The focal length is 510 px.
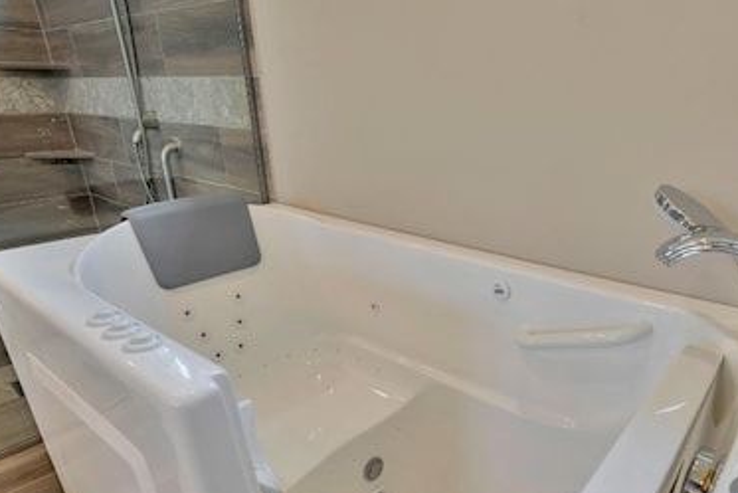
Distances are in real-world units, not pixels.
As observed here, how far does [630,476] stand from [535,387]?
1.72ft

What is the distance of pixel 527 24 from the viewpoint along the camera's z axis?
1.03 m

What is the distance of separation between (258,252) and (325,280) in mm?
245

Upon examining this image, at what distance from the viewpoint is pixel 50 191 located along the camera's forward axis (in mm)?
2417

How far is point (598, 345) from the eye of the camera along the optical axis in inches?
35.2

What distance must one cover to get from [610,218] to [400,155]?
22.5 inches

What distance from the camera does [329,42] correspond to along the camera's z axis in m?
1.44

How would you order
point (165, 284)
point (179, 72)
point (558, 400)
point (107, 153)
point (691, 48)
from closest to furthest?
1. point (691, 48)
2. point (558, 400)
3. point (165, 284)
4. point (179, 72)
5. point (107, 153)

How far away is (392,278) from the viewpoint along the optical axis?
1.32m

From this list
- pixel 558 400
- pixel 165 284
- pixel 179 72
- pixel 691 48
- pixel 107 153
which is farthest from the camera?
pixel 107 153

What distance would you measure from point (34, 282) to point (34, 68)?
6.11ft

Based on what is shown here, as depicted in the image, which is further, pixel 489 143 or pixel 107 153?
pixel 107 153

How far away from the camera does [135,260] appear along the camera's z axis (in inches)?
55.5

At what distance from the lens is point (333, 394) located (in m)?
1.26

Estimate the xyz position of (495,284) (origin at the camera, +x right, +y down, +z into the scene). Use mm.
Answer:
(285, 86, 1089)

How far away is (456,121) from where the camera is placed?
3.93 ft

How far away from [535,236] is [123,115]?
1.75 meters

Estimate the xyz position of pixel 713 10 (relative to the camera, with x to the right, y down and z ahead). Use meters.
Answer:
(0.55, -0.37, 0.79)

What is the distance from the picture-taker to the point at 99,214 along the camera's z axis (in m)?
2.35

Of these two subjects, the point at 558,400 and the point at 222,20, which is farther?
the point at 222,20

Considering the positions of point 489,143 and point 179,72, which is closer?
point 489,143

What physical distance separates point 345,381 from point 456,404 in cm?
32

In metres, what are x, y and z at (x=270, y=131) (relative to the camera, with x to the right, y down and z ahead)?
(-0.29, -0.34, 1.71)
